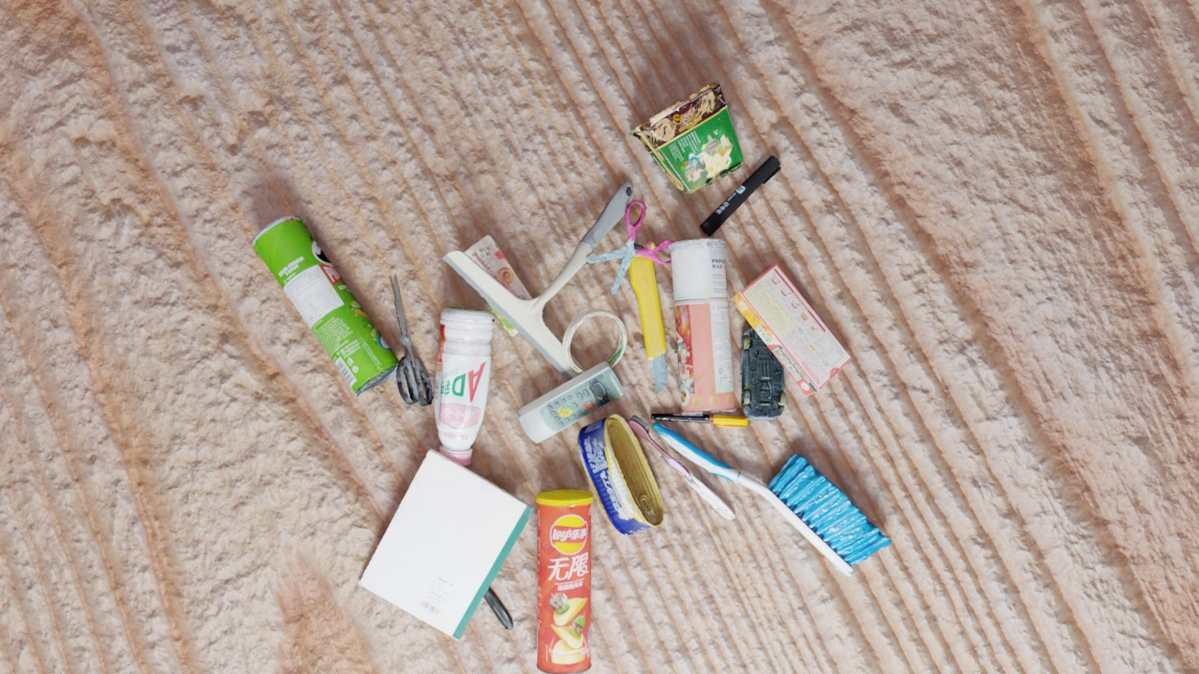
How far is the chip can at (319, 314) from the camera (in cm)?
108.3
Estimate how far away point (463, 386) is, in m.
1.05
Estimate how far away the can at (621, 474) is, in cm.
106.4
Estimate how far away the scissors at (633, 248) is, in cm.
108.2
